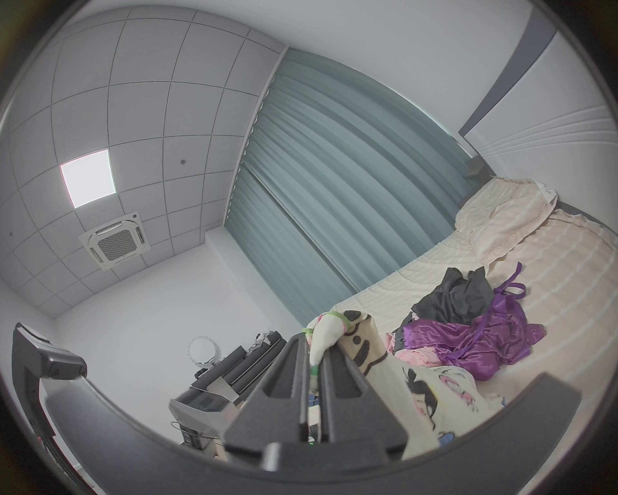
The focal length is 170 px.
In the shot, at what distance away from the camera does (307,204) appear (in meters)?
1.92

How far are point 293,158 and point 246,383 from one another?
315.5 cm

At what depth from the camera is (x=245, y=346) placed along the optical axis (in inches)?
102.88

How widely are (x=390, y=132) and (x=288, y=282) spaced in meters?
2.42

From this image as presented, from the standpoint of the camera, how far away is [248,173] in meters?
2.36

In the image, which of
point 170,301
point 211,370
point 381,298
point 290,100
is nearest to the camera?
point 381,298

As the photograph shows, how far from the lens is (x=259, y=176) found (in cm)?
222.6

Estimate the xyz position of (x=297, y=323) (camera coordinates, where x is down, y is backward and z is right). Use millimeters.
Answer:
(1425, -2969, -216)

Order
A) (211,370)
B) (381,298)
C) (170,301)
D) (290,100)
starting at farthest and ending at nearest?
(170,301) → (211,370) → (290,100) → (381,298)

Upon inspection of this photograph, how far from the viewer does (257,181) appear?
2292mm

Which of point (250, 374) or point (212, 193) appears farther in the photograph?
point (212, 193)

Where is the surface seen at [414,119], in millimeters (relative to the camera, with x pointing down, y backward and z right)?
(-1045, -997, 866)

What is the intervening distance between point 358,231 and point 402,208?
49.5cm

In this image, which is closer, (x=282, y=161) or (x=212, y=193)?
(x=282, y=161)

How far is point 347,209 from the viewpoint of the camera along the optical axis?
5.449 feet

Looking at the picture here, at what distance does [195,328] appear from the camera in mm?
2382

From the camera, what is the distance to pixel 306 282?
2432 millimetres

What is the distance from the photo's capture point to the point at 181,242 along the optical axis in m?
2.77

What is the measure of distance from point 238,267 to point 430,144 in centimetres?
332.8

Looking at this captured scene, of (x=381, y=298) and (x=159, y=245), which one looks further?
(x=159, y=245)

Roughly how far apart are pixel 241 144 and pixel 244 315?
2936 millimetres

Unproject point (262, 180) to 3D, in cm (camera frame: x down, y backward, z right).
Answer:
(-95.6, -221.9, -65.7)

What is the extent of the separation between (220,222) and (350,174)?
113.60 inches
